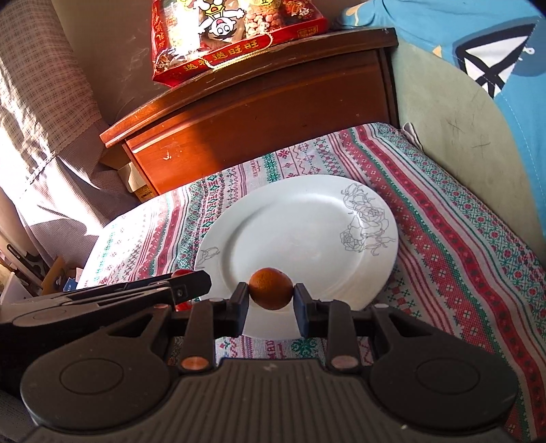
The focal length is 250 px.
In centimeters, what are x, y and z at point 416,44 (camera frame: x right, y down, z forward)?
(17.8, -22.5, 20.7)

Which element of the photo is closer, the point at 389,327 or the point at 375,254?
the point at 389,327

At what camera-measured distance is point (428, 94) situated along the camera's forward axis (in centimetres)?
24.1

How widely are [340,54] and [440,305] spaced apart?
0.332 metres

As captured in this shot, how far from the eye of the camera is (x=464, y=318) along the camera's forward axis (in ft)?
0.449

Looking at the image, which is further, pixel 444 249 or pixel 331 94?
pixel 331 94

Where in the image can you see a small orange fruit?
[270, 288]

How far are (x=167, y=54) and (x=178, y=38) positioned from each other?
0.045m

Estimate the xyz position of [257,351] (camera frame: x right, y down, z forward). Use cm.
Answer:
(-0.9, 9.6, 18.3)

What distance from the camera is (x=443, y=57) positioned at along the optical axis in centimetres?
17.0

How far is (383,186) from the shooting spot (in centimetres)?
27.0

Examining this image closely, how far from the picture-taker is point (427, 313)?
15.6 centimetres

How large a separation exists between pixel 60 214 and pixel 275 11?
2.260 ft

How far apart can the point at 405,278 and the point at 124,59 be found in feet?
2.990

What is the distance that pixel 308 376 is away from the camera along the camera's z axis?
0.051 meters

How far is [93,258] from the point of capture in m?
0.384

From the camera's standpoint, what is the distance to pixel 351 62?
29.4 cm
